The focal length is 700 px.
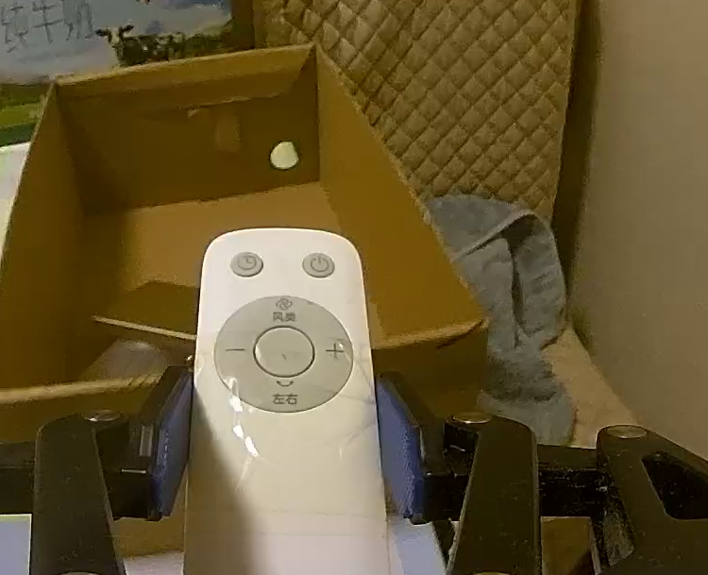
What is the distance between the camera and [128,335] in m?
0.41

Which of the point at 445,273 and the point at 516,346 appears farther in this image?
the point at 516,346

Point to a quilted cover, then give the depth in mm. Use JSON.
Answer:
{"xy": [418, 37], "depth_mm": 809}

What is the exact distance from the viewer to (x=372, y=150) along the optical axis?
415 mm

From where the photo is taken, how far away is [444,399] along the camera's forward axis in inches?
11.95

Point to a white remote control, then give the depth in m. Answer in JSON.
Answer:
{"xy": [283, 396], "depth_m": 0.136}

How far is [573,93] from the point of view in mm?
993

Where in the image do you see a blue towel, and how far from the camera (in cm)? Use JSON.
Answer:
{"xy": [513, 301], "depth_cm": 89.9}

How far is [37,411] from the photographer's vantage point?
25.3 centimetres

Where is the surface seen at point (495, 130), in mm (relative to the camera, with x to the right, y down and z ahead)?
(186, -200, 889)

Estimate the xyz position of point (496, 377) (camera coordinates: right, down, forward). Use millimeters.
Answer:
(162, 103, 788)

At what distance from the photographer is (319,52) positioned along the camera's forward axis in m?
0.52

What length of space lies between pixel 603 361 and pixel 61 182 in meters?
0.84

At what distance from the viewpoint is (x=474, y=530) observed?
0.237 feet

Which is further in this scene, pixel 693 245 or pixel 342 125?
pixel 693 245

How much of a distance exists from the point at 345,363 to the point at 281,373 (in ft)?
0.04

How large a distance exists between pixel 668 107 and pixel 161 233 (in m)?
0.62

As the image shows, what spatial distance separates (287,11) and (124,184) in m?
0.32

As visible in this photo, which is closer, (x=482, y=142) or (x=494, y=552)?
(x=494, y=552)

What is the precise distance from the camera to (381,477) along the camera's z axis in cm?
13.0
